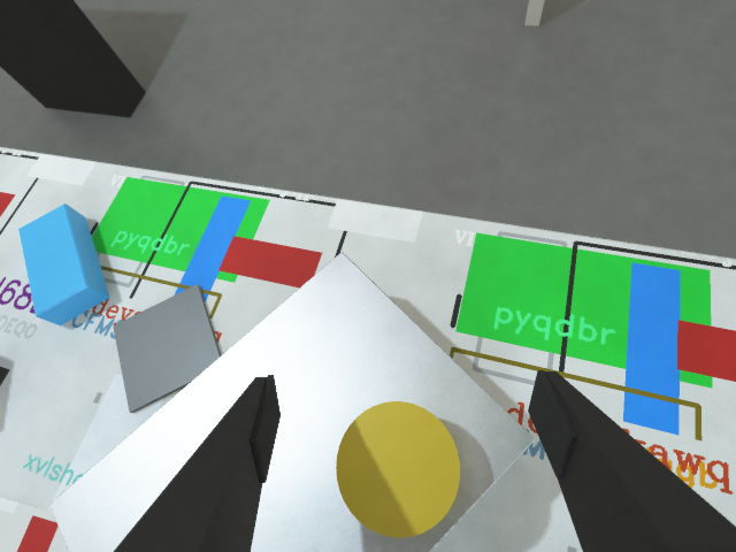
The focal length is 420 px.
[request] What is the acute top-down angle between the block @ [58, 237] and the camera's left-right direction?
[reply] 60°.
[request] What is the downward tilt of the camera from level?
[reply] 64°.
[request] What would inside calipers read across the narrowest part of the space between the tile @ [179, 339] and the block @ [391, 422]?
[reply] 2 cm.
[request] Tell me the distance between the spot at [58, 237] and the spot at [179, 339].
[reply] 11 cm.
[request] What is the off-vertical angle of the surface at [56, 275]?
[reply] 90°.
